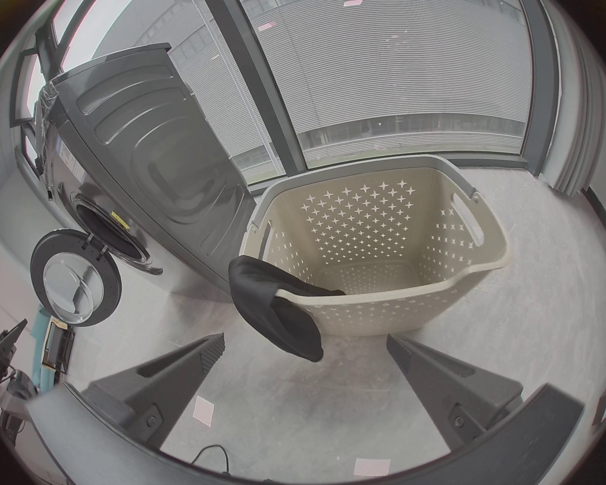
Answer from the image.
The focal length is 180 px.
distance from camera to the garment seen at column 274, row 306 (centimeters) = 19.8
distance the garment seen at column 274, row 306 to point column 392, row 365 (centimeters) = 38.7
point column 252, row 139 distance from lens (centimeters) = 86.9
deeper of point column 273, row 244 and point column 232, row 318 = point column 232, row 318
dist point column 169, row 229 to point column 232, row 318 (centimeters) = 40.6
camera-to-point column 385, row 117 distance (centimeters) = 70.0
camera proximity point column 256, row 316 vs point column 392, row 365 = point column 256, row 316
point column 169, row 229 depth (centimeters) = 34.5
